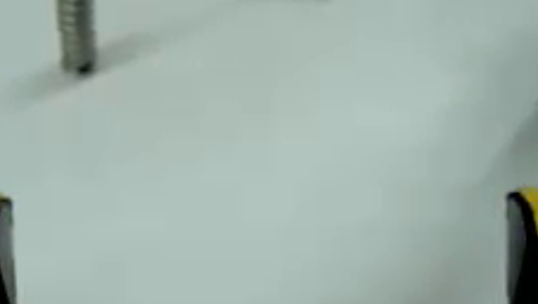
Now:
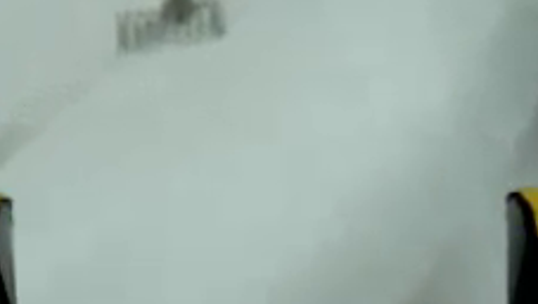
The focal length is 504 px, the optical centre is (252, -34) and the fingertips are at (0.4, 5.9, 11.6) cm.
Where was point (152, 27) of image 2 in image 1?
out of view
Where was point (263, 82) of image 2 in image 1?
[359, 38]
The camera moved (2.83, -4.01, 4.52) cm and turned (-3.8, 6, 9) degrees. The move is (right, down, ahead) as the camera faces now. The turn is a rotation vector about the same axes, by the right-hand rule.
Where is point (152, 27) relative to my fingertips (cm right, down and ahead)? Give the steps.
Match in image 1: out of view, so can't triangulate
Depth ≈ 24.0 cm
Right of the camera = (x - centre x) * depth / focal length = (152 - 252) * 24.0 / 504 = -4.8 cm
Down from the camera = (y - centre y) * depth / focal length = (27 - (-34)) * 24.0 / 504 = 2.9 cm
Offset = (right, down, depth) - fingertips = (-4.8, 2.9, 24.0) - (0.4, 5.9, 11.6) = (-5.2, -3.0, 12.4) cm
Is that point where the fingertips would close? no
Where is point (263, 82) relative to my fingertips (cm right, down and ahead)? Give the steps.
Match in image 1: (359, 38)
Lens distortion: small
Without the rotation = (359, 38) rotated by (3.8, -6, -9) degrees = (312, -10)
Shift in y = -10 - 82 = -92 px
Pixels from centre = -10 - (-34) = 24 px
Depth = (focal length * move down - pixels from centre * move ahead) / shift = (504 * (-4.01) - 24 * 4.52) / (-92) = (-2021.04 - 108.48) / (-92) = -2129.52 / (-92) = 23.1 cm
Right of the camera = (x - centre x) * depth / focal length = (263 - 252) * 23.1 / 504 = 0.5 cm
Down from the camera = (y - centre y) * depth / focal length = (82 - (-34)) * 23.1 / 504 = 5.3 cm
Offset = (right, down, depth) - fingertips = (0.5, 5.3, 23.1) - (0.4, 5.9, 11.6) = (0.1, -0.6, 11.5) cm
Is that point where the fingertips would close? no
